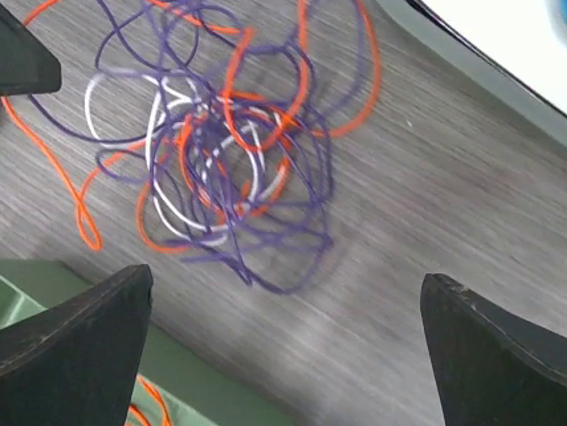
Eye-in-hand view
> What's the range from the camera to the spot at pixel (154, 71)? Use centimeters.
29.2 centimeters from the camera.
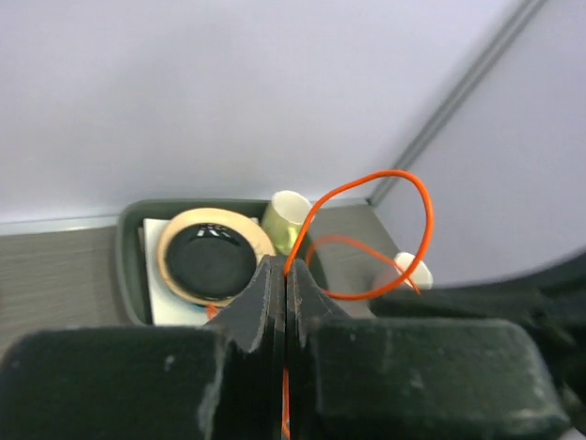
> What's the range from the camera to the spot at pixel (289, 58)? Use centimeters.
56.9 centimeters from the camera.
